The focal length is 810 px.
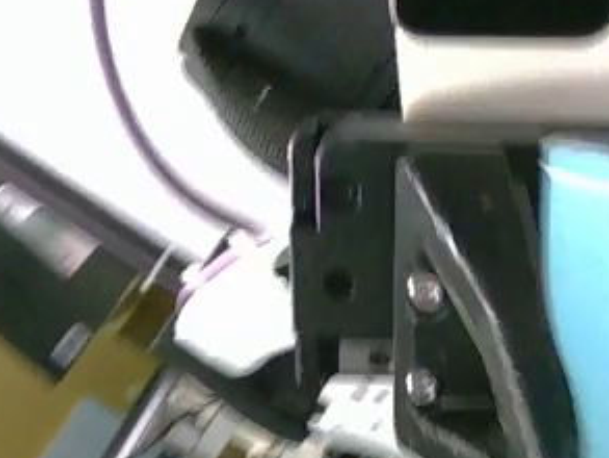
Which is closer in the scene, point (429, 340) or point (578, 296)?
point (578, 296)

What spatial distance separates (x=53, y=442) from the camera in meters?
3.254

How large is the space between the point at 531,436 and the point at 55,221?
85.4 cm

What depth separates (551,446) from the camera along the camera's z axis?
99 millimetres

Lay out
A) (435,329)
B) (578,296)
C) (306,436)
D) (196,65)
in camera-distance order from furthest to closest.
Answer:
(306,436) → (196,65) → (435,329) → (578,296)

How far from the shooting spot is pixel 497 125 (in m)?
0.167

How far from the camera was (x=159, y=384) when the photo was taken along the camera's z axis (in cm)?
91.5

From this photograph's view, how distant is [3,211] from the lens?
882 mm

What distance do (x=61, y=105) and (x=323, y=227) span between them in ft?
2.375

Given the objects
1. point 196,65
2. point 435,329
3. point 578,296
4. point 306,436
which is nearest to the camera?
point 578,296

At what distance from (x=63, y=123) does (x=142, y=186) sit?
0.096m

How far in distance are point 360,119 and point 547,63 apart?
0.041 metres

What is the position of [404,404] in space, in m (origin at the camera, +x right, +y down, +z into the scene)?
(0.020, 0.036, 0.161)

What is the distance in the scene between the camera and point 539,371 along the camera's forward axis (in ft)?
0.352

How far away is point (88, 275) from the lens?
898 mm

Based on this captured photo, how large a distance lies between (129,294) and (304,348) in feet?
2.448

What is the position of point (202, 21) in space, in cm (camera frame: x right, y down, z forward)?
(-2.8, -5.7, 24.1)

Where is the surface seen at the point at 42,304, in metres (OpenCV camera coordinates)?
(-0.264, 0.079, 0.855)

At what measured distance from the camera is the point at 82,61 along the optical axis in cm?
81.7

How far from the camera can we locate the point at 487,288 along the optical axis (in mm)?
122

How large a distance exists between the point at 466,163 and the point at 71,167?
0.773 m

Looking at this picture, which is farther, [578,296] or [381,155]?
[381,155]

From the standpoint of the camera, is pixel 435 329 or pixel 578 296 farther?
pixel 435 329
